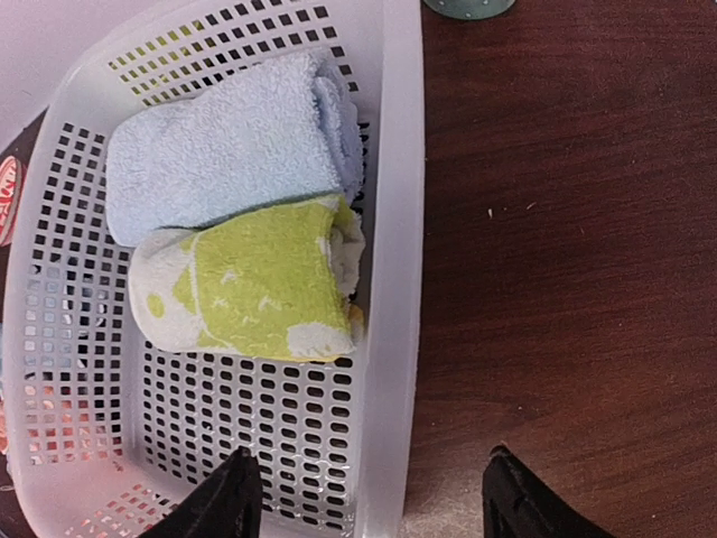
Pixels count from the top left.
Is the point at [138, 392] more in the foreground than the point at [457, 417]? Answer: No.
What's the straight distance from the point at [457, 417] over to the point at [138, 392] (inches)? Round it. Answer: 9in
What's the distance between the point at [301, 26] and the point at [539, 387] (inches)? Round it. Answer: Just about 9in.
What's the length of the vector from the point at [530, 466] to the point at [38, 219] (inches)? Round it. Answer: Looks like 13in.
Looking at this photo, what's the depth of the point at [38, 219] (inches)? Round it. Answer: Somewhere near 7in.
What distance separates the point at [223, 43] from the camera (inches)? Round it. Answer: Its depth is about 7in.
